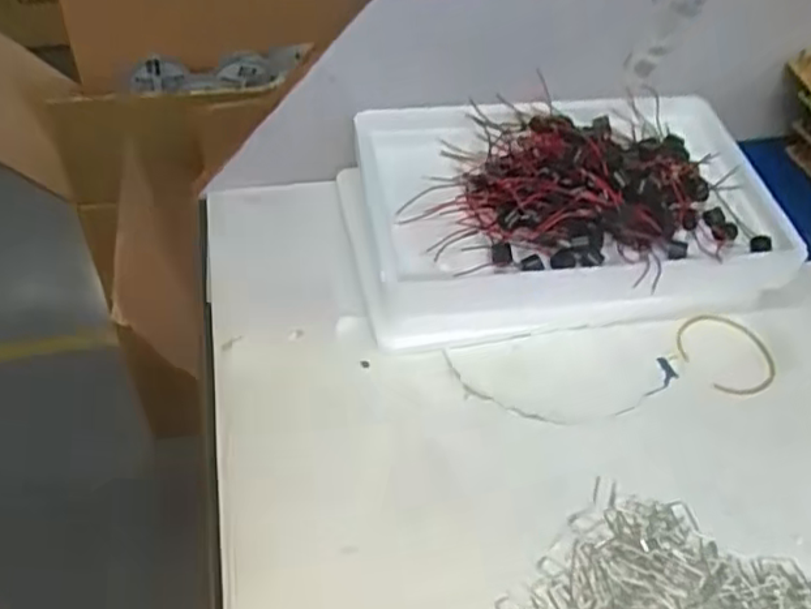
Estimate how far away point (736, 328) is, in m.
0.434
